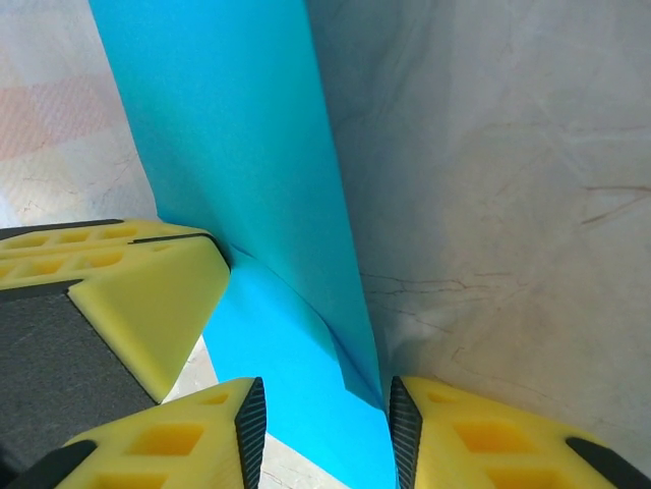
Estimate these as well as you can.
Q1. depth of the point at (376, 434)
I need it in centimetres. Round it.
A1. roughly 11cm

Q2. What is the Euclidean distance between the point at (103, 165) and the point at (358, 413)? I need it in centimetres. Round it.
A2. roughly 12cm

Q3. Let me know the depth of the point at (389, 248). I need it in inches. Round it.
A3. roughly 3in

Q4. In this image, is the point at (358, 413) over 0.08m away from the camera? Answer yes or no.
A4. yes

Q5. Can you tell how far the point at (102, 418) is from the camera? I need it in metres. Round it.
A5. roughly 0.09m

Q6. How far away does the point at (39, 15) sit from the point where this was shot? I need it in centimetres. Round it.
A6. roughly 12cm

